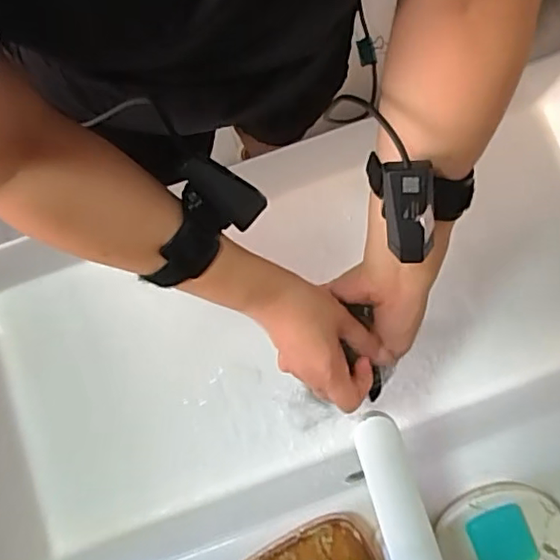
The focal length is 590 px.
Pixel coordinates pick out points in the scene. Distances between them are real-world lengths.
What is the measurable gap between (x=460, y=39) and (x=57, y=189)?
276 millimetres

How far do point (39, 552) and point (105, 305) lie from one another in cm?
27.0

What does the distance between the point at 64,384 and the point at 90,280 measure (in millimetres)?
125

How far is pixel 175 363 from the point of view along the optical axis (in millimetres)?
733

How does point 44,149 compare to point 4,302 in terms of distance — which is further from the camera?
point 4,302

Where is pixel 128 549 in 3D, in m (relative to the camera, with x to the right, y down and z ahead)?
(-0.167, 0.283, 0.682)

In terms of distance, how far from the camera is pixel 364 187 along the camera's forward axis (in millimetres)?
673

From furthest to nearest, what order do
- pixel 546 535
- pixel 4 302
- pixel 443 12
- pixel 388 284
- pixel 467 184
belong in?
pixel 4 302
pixel 546 535
pixel 388 284
pixel 467 184
pixel 443 12

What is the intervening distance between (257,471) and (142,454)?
136 millimetres

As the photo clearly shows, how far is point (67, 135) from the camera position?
37.2cm

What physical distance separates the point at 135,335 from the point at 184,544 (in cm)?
23.5

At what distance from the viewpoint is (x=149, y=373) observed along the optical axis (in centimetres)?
73.1

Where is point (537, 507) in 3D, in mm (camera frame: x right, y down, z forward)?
(236, 201, 583)

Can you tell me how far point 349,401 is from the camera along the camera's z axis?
0.51 meters

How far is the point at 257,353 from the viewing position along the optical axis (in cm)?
72.4

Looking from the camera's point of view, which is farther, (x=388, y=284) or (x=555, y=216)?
(x=555, y=216)

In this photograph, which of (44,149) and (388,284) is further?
(388,284)

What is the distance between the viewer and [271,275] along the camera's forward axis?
45.9 centimetres

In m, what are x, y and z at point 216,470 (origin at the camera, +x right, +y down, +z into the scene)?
(-0.074, 0.207, 0.704)

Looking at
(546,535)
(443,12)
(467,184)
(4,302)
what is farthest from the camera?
(4,302)

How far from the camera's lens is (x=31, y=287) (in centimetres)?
71.0

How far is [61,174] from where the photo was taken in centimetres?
36.2

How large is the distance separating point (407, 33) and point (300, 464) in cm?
49.8
